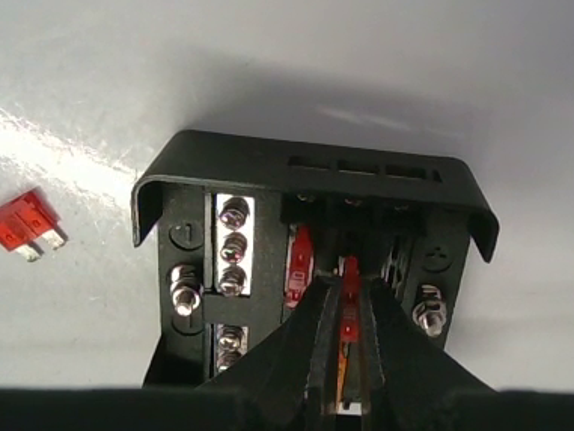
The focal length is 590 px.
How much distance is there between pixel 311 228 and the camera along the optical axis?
0.491ft

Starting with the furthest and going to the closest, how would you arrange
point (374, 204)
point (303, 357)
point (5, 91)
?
point (5, 91)
point (374, 204)
point (303, 357)

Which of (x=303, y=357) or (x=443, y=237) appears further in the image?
(x=443, y=237)

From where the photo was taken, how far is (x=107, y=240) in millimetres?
187

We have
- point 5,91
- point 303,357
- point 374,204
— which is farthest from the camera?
point 5,91

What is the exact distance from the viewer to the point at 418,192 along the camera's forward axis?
14.1 centimetres

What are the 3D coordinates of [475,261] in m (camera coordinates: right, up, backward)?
(0.059, -0.014, -0.181)

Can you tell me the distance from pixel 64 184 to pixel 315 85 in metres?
0.079

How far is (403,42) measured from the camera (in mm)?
152

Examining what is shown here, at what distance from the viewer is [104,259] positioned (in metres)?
0.191

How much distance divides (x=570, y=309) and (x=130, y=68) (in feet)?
0.505

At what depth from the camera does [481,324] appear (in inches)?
7.55

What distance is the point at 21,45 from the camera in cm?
16.1

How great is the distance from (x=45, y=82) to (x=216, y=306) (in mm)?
75

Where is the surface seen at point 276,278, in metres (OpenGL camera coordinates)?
(-0.002, -0.016, -0.157)

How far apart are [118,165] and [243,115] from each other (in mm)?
39

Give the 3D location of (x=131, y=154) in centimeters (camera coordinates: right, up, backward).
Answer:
(-4.3, 1.7, -17.3)

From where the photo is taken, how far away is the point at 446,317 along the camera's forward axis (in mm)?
171

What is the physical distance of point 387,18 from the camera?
0.149 metres

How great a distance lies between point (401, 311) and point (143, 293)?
0.107 meters

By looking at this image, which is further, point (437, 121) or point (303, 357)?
point (437, 121)

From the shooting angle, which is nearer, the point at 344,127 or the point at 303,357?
the point at 303,357

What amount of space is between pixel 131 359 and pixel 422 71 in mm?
135
